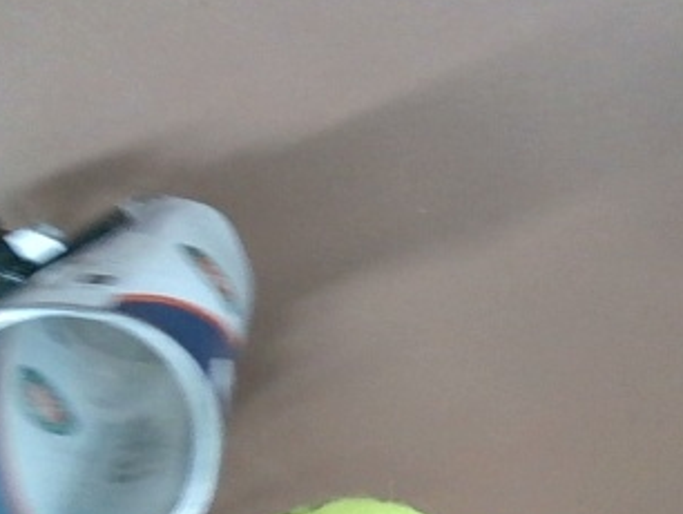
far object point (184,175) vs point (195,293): point (184,175)
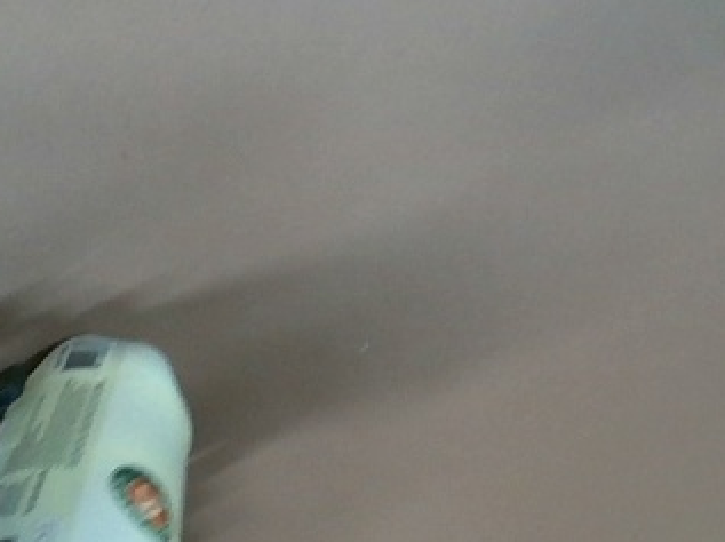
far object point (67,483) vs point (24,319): point (24,319)
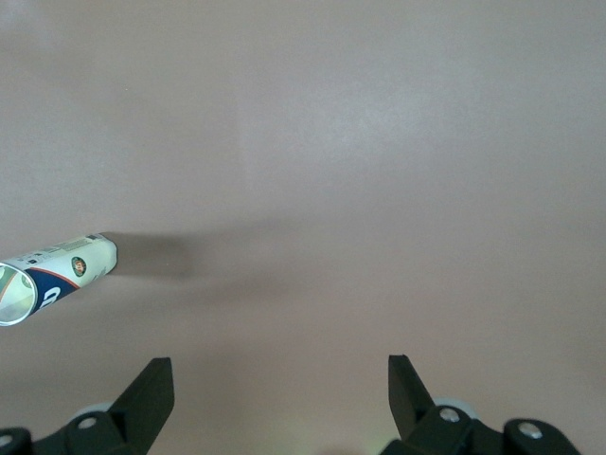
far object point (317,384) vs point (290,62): point (317,384)
